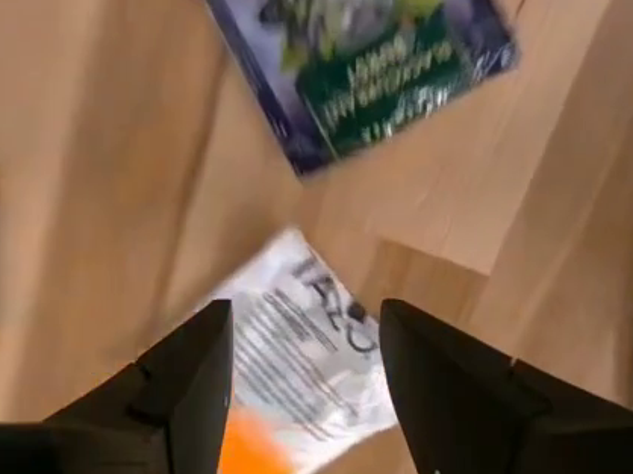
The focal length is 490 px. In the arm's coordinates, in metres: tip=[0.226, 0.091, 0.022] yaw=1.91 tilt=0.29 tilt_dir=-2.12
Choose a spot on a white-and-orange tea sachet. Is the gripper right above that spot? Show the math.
White-and-orange tea sachet: pixel (288, 362)
Spot straight below the gripper: (326, 281)
Error right in the image ≈ -0.012 m
Error up in the image ≈ -0.028 m
Image right, in the arm's axes = (cos(yaw), sin(yaw)) = (cos(1.91), sin(1.91)) = (-0.333, 0.943)
Image up, in the arm's axes = (-sin(yaw), cos(yaw)) = (-0.943, -0.333)
Move = error right * image right + error up * image up = -0.012 * (-0.333, 0.943) + (-0.028) * (-0.943, -0.333) = (0.030, -0.002) m
Target = tip + move = (0.226, 0.091) + (0.030, -0.002) = (0.256, 0.089) m
Length of the move = sqrt(0.030^2 + (-0.002)^2) = 0.030 m
Lined up (within 0.02 m)? 0.030 >= 0.02, so no
